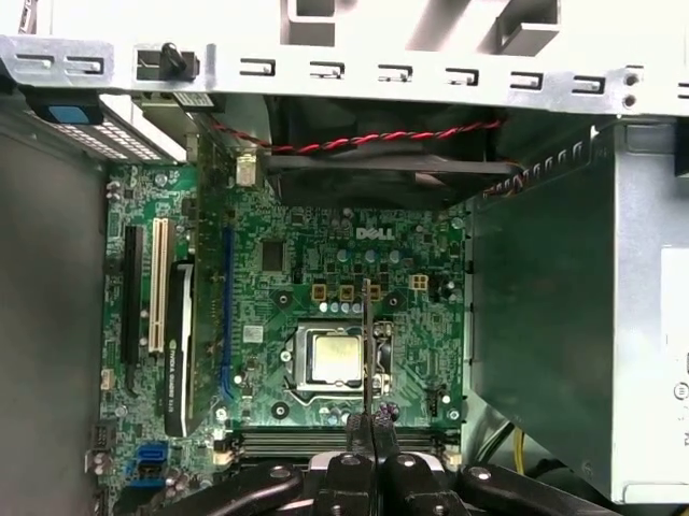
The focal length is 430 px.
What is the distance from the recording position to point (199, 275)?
22.2cm

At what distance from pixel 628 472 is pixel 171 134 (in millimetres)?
248

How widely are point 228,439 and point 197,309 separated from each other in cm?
10.5

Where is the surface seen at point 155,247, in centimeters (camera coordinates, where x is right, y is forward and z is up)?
(-12.1, 27.3, 1.0)

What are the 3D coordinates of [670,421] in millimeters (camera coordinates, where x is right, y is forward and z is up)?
(120, 155, -58)

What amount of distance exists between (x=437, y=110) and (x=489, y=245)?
0.15 meters

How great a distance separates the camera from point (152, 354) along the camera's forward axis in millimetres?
283

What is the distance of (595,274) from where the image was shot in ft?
0.55

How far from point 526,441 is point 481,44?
0.29 meters

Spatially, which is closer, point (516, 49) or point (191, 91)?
point (191, 91)

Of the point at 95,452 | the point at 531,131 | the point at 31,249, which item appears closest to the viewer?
the point at 531,131

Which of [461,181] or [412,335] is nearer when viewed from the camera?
[461,181]

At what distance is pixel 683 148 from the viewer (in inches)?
6.04

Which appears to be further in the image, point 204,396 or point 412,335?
point 412,335

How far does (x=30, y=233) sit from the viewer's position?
0.713ft

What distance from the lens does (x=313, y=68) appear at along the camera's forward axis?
0.445 ft

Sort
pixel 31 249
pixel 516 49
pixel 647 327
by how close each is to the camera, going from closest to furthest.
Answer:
pixel 647 327 → pixel 31 249 → pixel 516 49

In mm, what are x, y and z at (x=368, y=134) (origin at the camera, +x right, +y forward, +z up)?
(9, 151, 46)

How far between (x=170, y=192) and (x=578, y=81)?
244 mm

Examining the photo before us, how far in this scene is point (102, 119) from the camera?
166 mm

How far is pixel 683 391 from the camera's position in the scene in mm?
156

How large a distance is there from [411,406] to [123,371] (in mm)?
195

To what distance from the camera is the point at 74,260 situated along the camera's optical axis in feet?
0.84
